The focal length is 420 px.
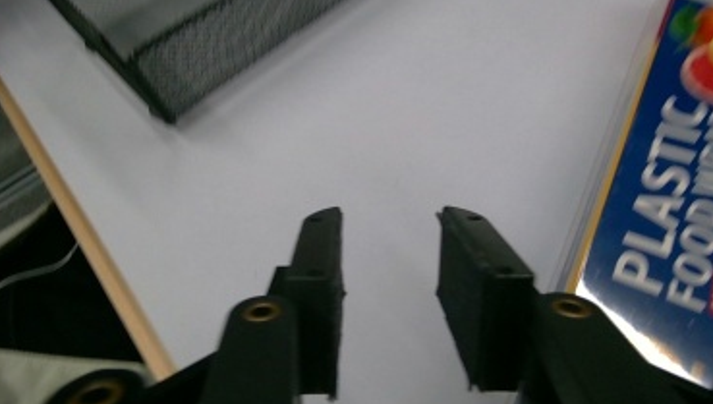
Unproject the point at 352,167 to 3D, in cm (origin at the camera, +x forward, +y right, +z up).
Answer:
(24.0, -0.2, 2.0)

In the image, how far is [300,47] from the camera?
299mm

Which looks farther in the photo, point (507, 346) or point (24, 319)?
point (24, 319)

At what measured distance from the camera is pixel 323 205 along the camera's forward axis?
0.755ft

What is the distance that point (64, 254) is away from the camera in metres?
0.316

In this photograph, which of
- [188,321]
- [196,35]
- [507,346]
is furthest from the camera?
[196,35]

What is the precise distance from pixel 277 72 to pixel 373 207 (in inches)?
5.06

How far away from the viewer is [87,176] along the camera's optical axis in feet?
0.871

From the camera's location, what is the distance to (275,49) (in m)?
0.293

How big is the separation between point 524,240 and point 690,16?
123 millimetres

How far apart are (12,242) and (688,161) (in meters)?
0.406

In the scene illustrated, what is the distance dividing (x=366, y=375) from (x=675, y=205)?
135 mm

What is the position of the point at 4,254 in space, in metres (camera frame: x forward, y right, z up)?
(0.296, -0.250, -0.037)

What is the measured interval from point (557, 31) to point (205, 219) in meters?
0.248

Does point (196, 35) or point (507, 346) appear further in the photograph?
point (196, 35)

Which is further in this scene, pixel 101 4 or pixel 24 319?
pixel 101 4

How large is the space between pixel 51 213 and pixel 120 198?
0.135 meters

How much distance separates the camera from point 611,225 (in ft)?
0.469

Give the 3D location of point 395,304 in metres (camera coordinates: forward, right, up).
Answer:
(0.197, 0.018, -0.048)

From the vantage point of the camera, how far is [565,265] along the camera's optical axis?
0.195 metres

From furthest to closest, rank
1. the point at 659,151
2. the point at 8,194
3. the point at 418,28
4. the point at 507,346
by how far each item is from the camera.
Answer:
1. the point at 8,194
2. the point at 418,28
3. the point at 659,151
4. the point at 507,346

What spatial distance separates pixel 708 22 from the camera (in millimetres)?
185

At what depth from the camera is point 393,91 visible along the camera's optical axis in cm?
26.5
